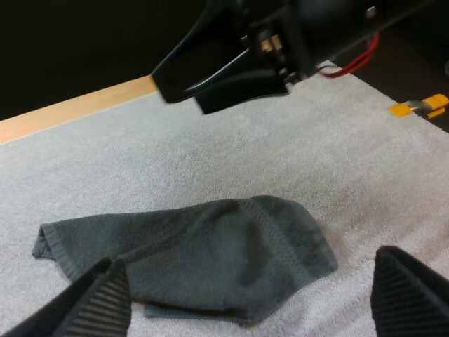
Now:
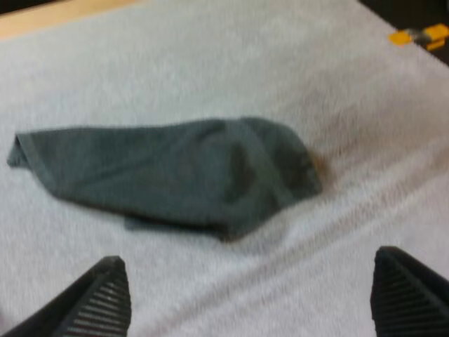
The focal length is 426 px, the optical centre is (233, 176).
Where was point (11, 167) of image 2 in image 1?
[36, 258]
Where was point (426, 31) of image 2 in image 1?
[426, 102]
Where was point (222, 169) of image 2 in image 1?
[237, 250]
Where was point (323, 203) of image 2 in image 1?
[340, 280]
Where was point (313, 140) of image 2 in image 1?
[324, 215]
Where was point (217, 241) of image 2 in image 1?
[236, 327]
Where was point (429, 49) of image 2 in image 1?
[430, 118]
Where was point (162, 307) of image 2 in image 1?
out of view
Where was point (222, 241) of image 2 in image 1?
[241, 326]
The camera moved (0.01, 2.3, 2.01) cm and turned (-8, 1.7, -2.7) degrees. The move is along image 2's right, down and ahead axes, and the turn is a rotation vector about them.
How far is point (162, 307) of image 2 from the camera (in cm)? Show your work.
Same point in image 1: out of view, so can't triangulate
Depth ≈ 39.8 cm
